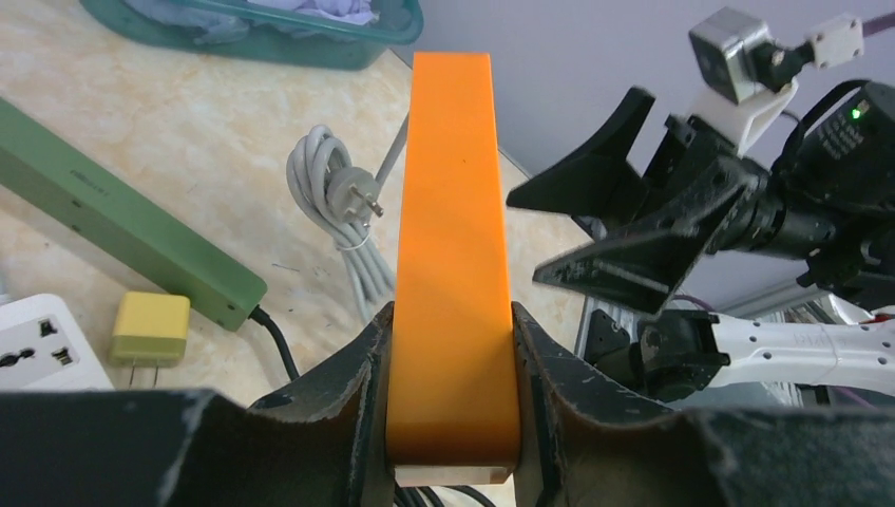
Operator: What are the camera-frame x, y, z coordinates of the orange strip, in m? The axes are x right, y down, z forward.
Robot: (-0.001, 0.039, 0.102)
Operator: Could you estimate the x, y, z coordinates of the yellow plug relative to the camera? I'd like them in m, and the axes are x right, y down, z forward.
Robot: (-0.198, 0.040, 0.297)
